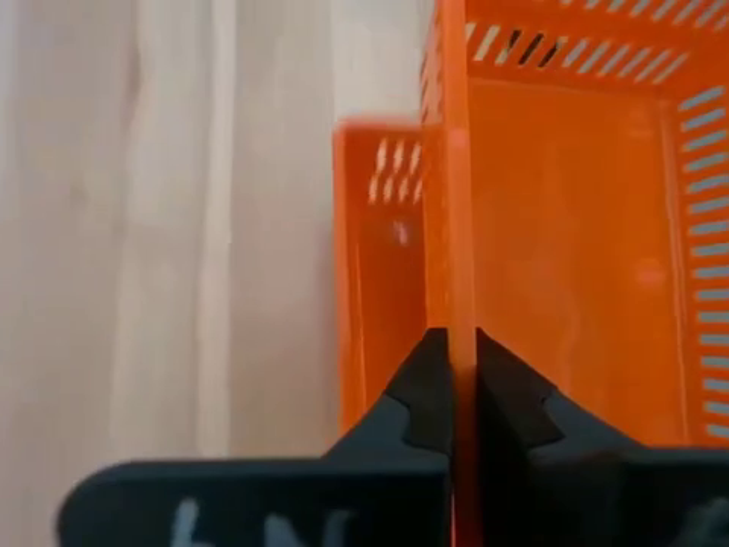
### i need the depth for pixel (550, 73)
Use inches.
~6.4in

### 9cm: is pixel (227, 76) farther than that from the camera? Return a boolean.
true

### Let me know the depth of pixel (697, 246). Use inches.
~6.4in

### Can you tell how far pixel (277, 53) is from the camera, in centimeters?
~23.5cm

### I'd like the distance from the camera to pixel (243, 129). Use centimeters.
~22.5cm

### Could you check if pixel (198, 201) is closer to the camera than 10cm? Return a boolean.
false

